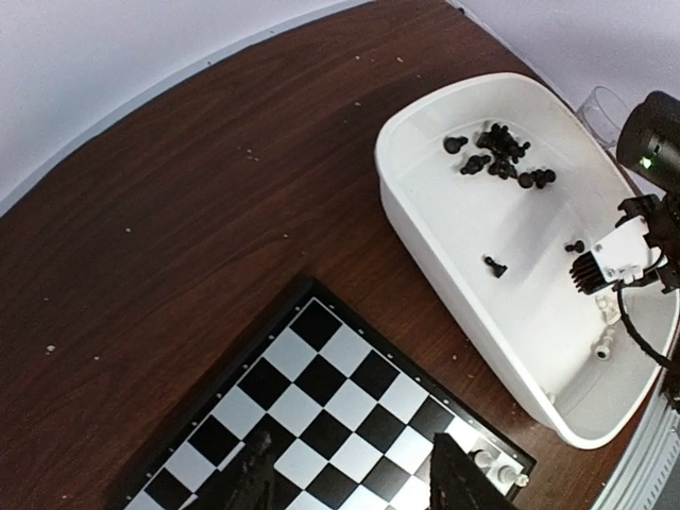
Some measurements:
- the spot at x=235, y=476 z-depth: 68 mm
- camera-to-spot at x=537, y=233 distance: 371 mm
- the spot at x=537, y=233 / the spot at x=160, y=134 distance: 431 mm
- range to the spot at x=473, y=116: 372 mm
- 3D distance between the spot at x=57, y=439 and the spot at x=235, y=476: 308 mm
- distance camera to the spot at x=219, y=185: 324 mm
- Distance (the spot at x=219, y=185, the spot at x=587, y=340): 431 mm
